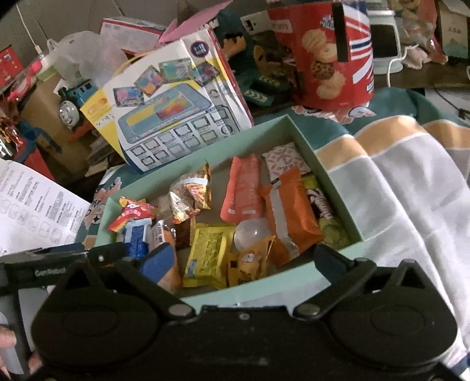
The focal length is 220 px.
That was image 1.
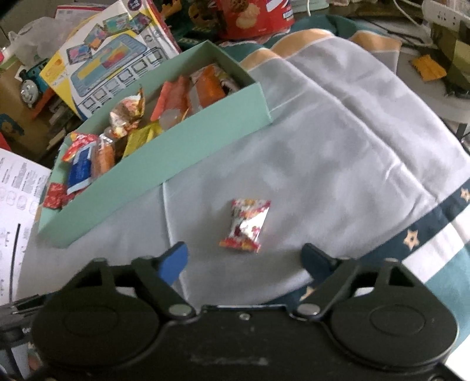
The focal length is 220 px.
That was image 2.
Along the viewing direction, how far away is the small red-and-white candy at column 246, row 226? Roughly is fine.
Approximately 0.18 metres

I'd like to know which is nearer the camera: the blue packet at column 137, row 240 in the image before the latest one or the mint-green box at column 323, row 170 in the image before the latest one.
The mint-green box

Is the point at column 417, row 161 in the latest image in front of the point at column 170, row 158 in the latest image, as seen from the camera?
Yes

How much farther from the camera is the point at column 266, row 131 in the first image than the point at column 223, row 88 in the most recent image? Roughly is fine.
0.09 metres

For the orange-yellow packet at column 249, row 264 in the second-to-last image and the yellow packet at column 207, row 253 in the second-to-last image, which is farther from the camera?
The yellow packet

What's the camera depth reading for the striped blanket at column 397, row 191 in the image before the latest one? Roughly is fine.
Approximately 0.24 metres

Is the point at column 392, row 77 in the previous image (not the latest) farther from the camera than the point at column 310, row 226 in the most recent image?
Yes

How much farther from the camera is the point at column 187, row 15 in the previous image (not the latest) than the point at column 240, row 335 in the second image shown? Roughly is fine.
0.54 metres

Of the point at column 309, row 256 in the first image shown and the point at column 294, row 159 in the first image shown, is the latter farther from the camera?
Yes

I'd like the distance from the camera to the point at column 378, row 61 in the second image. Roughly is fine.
Approximately 0.27 metres

